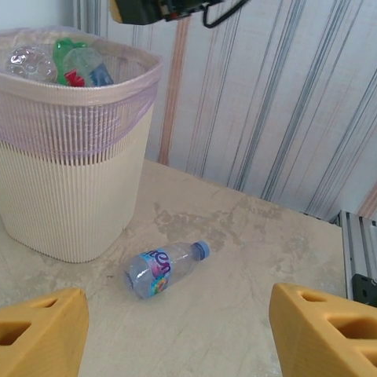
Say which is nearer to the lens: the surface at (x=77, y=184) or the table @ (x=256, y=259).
surface at (x=77, y=184)

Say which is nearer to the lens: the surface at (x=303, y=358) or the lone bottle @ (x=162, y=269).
surface at (x=303, y=358)

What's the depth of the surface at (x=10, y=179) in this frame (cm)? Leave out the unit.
41.3

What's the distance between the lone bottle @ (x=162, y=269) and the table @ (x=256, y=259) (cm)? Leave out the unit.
21.0

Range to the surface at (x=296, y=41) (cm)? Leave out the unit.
62.2

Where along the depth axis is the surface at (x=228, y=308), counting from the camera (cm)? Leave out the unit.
48.2

